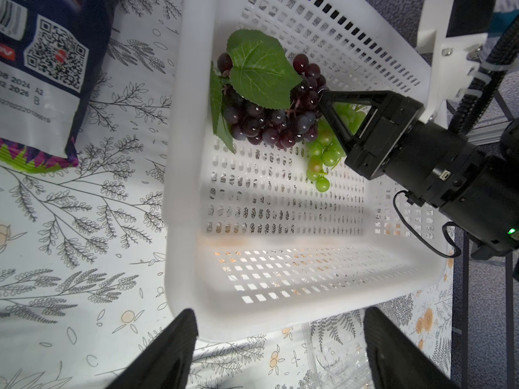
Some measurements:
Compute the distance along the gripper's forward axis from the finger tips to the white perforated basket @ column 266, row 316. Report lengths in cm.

3.0

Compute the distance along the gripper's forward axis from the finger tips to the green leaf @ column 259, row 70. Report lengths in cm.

15.6

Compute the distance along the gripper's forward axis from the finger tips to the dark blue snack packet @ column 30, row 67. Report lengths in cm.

9.1

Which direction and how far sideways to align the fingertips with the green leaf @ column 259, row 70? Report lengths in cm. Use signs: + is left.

1.6

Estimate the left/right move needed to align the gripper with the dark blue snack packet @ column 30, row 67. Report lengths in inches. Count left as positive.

6.0

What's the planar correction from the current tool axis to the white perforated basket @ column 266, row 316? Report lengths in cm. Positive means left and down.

0.7, 4.2

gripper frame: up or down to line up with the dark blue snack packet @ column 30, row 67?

up

